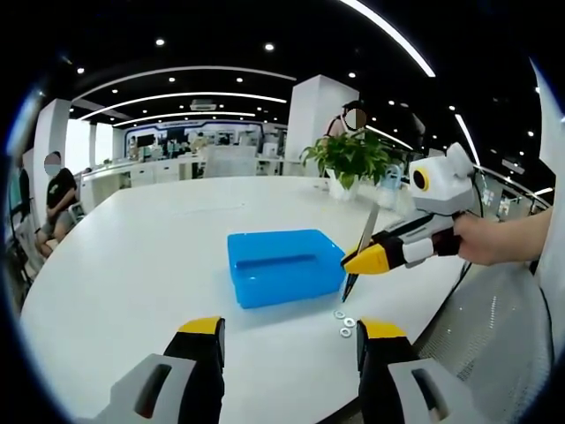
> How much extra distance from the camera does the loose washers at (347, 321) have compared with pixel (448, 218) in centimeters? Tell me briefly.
Roughly 7.8 cm.
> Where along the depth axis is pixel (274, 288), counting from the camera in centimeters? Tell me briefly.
Pixel (274, 288) sits about 22.4 cm away.
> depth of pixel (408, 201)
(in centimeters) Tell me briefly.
Close to 67.2 cm.
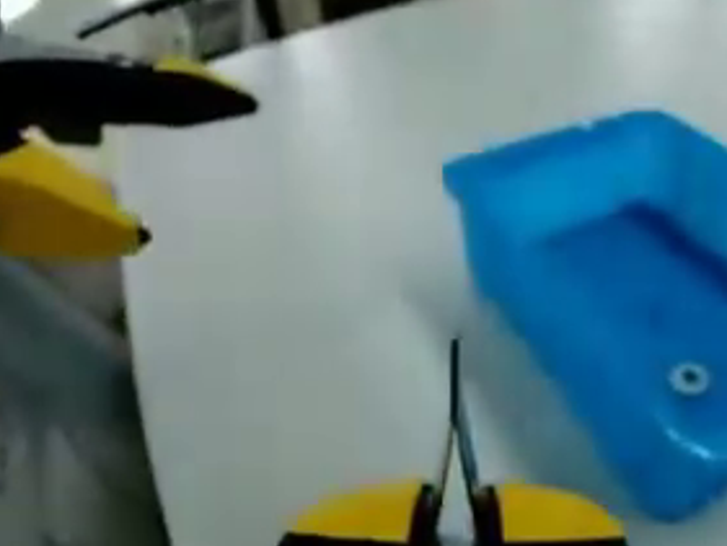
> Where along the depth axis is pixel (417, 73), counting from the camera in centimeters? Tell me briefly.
Pixel (417, 73) sits about 49.0 cm away.
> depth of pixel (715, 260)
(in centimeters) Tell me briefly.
Close to 21.9 cm.
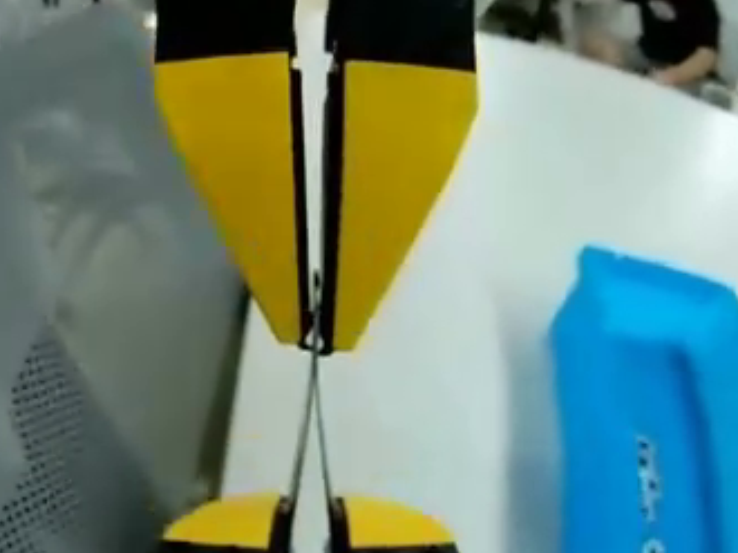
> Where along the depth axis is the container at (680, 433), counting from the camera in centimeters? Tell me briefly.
The container at (680, 433) sits about 21.7 cm away.
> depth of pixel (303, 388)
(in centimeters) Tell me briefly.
Close to 21.2 cm.
